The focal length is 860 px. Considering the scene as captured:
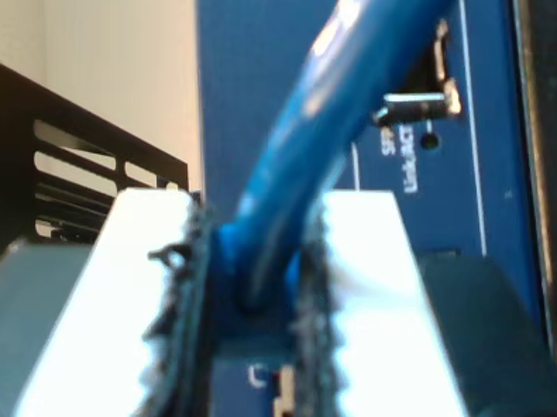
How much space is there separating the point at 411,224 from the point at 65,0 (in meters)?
3.367

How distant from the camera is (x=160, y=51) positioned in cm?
306.4

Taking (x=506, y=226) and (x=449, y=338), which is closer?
(x=449, y=338)

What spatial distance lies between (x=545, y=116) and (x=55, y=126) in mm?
350

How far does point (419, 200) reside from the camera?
4.54 inches

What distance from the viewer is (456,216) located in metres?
0.114

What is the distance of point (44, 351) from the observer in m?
0.073

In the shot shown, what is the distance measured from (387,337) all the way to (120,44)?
3180mm

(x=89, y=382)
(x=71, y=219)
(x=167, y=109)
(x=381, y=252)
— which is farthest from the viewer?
(x=167, y=109)

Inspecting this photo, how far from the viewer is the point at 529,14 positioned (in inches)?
4.14

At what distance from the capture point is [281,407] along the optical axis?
0.380 ft

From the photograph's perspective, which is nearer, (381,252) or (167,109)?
(381,252)

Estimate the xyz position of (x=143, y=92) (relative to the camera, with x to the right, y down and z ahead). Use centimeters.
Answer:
(-47.9, -41.2, 304.8)

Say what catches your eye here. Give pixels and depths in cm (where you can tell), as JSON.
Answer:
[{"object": "network switch", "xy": [268, 24], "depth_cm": 12.5}, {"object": "blue cable", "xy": [381, 40]}]

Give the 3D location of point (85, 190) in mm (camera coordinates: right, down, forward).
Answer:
(-100, -9, 445)

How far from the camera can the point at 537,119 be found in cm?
10.2

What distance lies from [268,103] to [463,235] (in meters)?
0.033

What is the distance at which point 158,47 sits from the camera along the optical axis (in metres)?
3.069
